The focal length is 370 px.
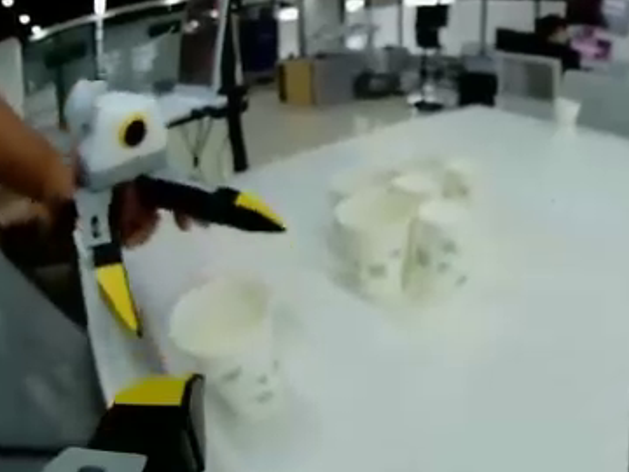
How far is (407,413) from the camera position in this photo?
0.23m

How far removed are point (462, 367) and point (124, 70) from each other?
6280 millimetres

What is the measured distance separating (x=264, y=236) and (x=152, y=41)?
6137 mm

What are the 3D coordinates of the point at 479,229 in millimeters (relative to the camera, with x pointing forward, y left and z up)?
(426, -203, 7)

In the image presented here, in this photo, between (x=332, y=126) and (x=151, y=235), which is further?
(x=332, y=126)

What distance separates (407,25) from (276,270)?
224.68 inches

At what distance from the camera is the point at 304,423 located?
0.784ft

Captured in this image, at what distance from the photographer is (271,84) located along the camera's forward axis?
17.770 feet

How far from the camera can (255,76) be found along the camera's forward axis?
5405mm

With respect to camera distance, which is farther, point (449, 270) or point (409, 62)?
point (409, 62)

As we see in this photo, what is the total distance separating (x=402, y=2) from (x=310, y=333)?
5893 millimetres

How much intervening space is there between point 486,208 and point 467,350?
0.27m

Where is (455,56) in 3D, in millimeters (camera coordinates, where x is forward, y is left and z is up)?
(4577, -1902, 2590)

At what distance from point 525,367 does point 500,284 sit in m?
0.11

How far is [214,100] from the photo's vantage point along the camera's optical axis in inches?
24.56

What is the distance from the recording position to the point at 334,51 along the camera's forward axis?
487.7cm

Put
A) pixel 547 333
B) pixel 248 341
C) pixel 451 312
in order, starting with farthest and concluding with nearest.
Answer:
pixel 451 312 → pixel 547 333 → pixel 248 341

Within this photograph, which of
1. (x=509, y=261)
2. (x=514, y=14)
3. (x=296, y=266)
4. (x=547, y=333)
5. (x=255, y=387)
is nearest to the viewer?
(x=255, y=387)

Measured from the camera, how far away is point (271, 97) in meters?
5.44

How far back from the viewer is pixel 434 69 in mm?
4590

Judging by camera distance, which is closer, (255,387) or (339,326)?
(255,387)

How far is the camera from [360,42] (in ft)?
16.35

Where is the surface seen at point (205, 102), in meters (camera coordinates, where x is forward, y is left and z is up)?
(0.633, 0.212, 0.237)
